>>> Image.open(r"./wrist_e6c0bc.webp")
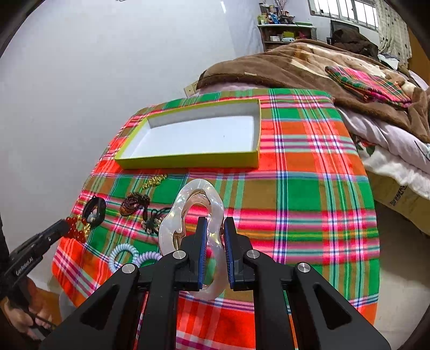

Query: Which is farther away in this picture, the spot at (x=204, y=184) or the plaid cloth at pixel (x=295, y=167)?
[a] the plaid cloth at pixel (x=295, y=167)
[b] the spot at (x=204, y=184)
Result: [a] the plaid cloth at pixel (x=295, y=167)
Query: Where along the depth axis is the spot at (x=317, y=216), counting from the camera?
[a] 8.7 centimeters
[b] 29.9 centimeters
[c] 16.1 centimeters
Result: [c] 16.1 centimeters
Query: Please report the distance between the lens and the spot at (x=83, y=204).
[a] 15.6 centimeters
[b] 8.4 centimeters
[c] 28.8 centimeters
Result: [c] 28.8 centimeters
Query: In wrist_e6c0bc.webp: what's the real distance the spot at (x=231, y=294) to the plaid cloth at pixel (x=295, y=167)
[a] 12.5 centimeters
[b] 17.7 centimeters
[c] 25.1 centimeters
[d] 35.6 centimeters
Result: [b] 17.7 centimeters
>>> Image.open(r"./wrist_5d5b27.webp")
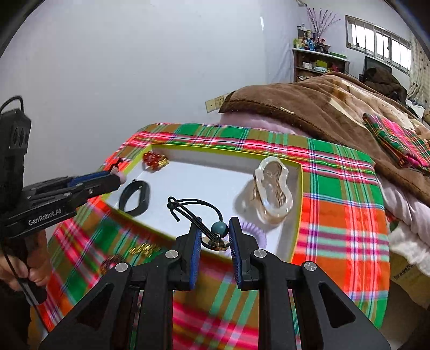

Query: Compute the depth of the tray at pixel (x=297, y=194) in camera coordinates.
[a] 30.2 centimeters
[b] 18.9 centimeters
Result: [b] 18.9 centimeters
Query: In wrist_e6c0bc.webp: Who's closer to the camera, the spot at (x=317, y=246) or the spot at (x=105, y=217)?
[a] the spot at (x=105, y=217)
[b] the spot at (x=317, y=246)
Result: [b] the spot at (x=317, y=246)
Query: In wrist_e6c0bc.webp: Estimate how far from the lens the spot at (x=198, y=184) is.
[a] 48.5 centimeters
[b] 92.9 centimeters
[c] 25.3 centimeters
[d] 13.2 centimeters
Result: [d] 13.2 centimeters
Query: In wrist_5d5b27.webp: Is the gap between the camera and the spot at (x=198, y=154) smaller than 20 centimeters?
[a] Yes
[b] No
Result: [b] No
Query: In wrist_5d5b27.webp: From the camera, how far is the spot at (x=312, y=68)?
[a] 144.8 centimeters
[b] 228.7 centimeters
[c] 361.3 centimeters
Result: [a] 144.8 centimeters
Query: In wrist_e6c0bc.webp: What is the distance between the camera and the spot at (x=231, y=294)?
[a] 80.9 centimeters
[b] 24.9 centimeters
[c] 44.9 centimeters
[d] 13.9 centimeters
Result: [d] 13.9 centimeters
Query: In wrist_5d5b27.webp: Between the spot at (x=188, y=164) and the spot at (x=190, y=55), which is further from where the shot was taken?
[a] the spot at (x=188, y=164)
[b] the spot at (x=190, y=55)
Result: [b] the spot at (x=190, y=55)
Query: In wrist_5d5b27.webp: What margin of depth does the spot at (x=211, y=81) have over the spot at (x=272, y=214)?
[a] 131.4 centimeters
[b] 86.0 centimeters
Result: [b] 86.0 centimeters
